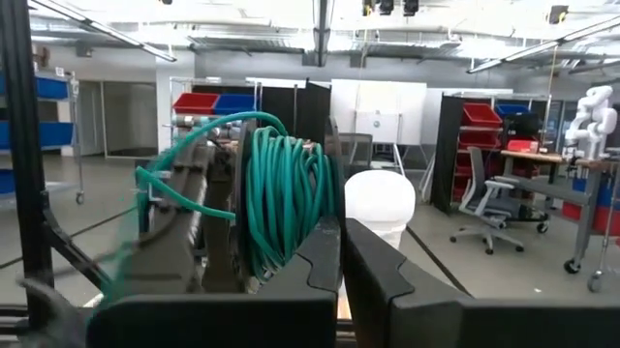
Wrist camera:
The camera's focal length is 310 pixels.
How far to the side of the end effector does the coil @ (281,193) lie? Approximately 0.02 meters to the left.
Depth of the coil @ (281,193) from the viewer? Estimated at 0.12 meters.
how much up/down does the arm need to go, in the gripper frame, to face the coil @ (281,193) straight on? Go 0.01 meters up.
